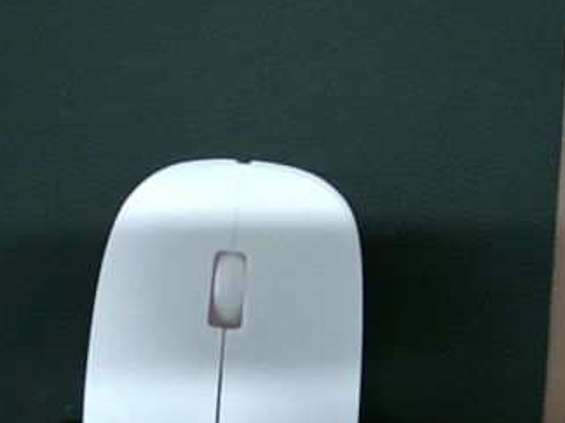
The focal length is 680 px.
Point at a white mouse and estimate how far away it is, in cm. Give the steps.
Position in the image: (225, 349)
Edge pixels: (86, 382), (358, 393)
Size in pixels = √((358 − 86)² + (393 − 382)²) = 272 px
Actual size ≈ 5.5 cm
Distance from the camera = focal length × actual size / size in pixels = 680 × 5.5 / 272 = 13.8 cm
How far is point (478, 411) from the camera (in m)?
0.168
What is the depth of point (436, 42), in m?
0.162
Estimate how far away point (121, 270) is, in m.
0.139
